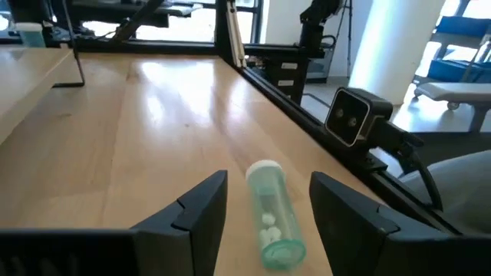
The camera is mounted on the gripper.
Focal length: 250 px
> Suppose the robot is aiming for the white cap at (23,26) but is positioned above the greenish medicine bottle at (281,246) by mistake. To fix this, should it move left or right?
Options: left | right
left
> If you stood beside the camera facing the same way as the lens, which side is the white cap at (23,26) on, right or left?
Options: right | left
left
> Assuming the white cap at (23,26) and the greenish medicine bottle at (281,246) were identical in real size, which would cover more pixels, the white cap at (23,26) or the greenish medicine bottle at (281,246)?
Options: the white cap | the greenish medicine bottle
the greenish medicine bottle
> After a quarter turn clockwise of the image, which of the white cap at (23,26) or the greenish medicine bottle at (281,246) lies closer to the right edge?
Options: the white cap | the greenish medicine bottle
the white cap
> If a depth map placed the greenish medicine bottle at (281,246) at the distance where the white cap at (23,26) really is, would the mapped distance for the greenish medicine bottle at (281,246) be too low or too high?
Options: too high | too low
too high
